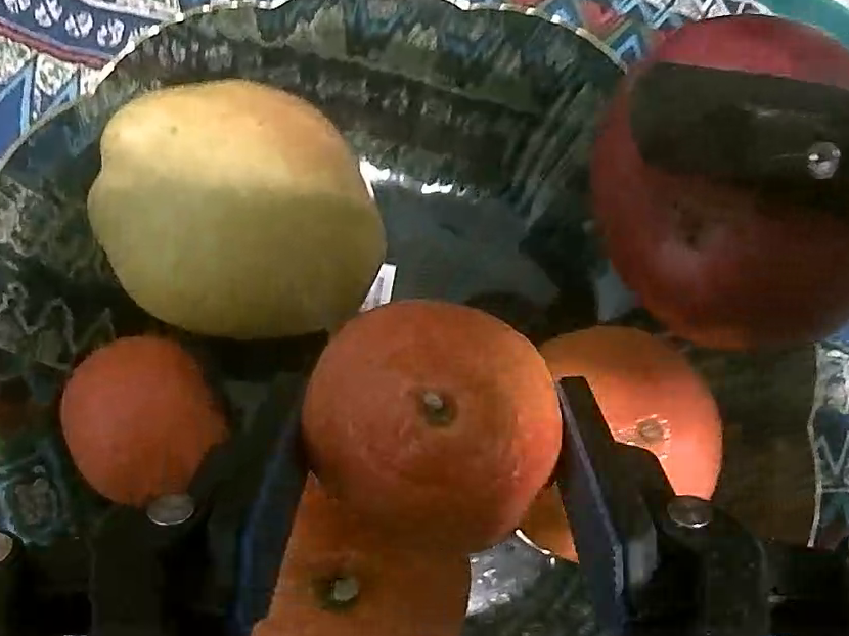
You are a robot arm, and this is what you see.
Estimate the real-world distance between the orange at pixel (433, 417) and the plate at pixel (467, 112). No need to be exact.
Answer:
Approx. 13 centimetres.
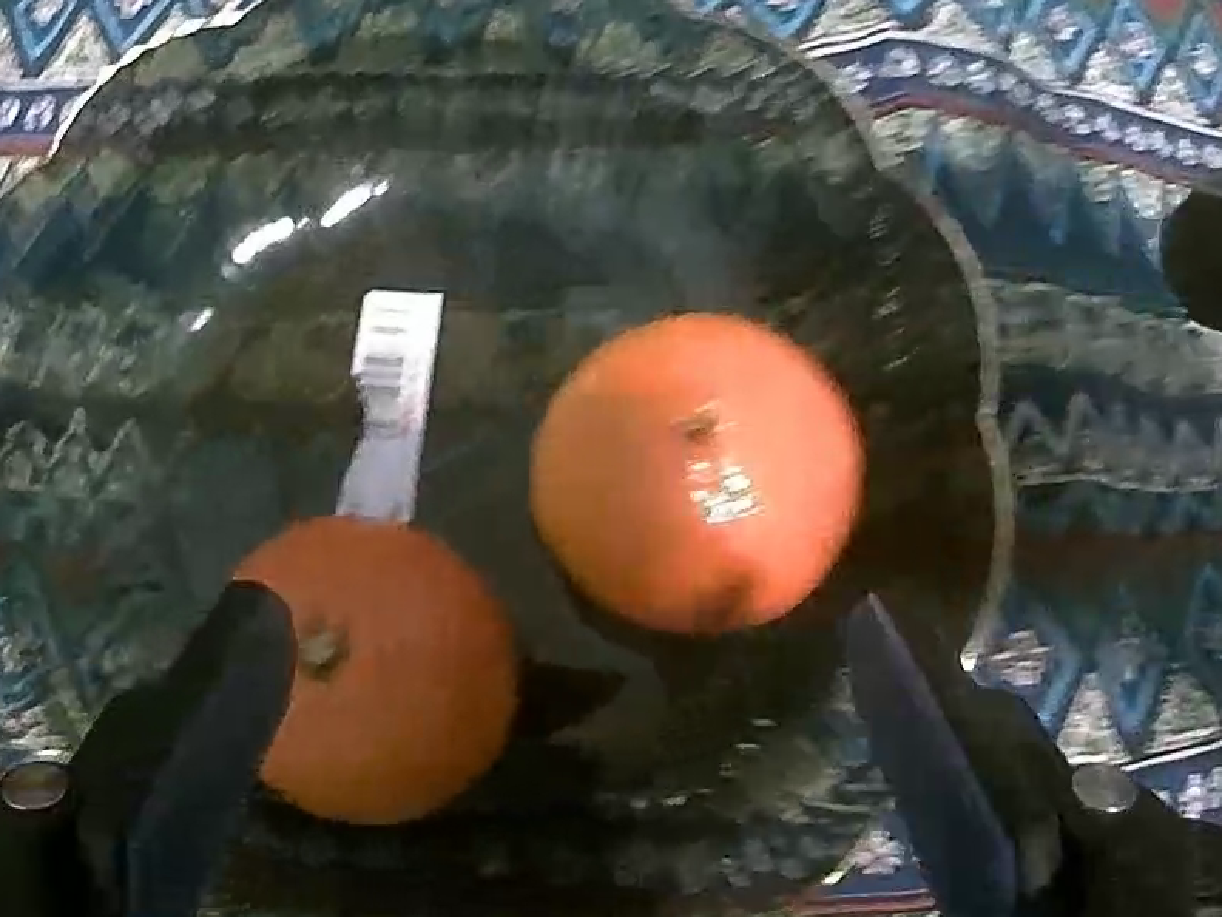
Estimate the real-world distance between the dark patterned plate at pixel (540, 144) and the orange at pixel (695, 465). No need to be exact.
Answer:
Approx. 11 centimetres.
